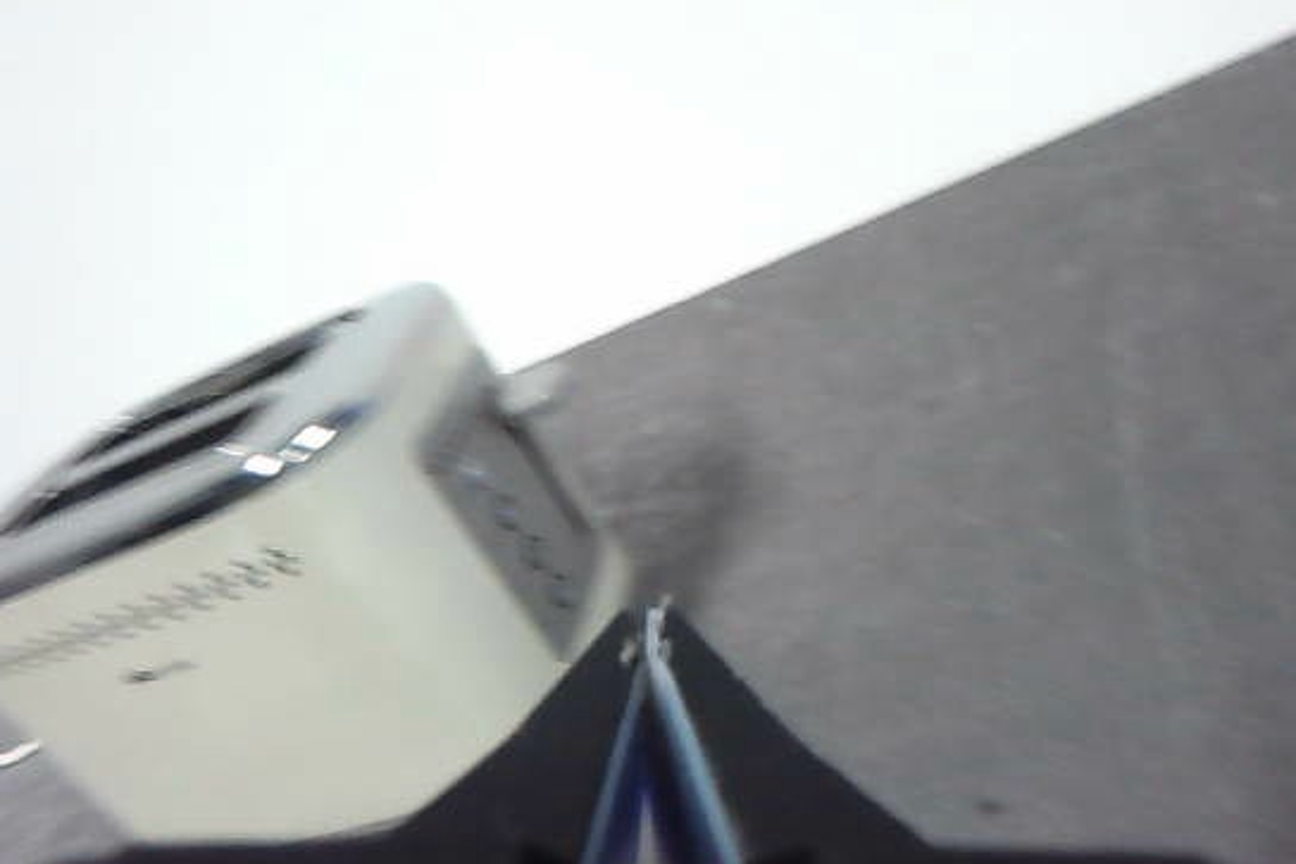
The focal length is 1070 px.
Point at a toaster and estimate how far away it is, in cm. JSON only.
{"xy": [303, 586], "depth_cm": 36.7}
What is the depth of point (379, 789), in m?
0.42
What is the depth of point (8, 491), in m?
1.01
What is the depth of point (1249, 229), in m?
0.52
